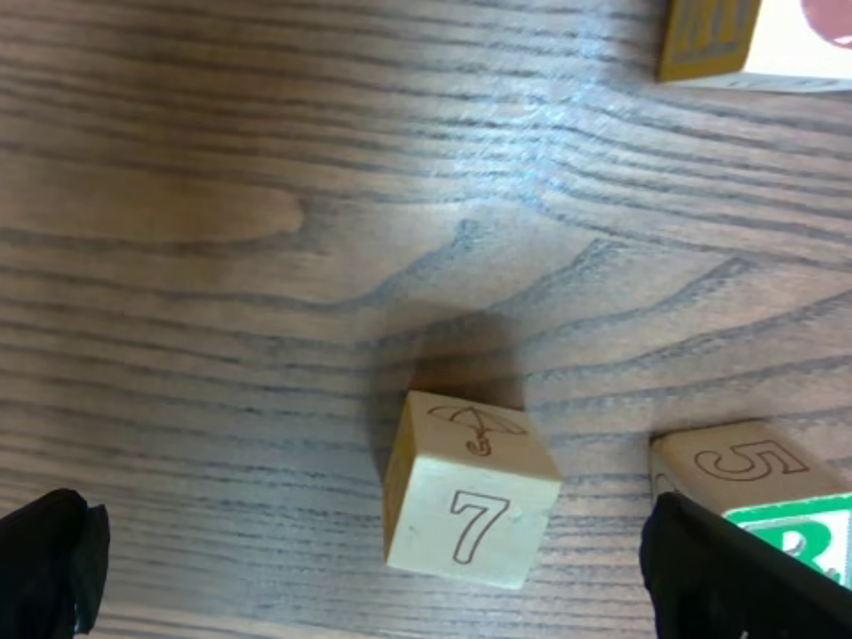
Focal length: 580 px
(1) If someone who confuses left with right were asked to point at the object on the left here, which would they point at, the tan cube @ <474, 489> or the green-R cube @ <773, 503>?
Solution: the green-R cube
(2) Which edge of the photo, left or right, is the green-R cube @ <773, 503> nearer to?
Solution: right
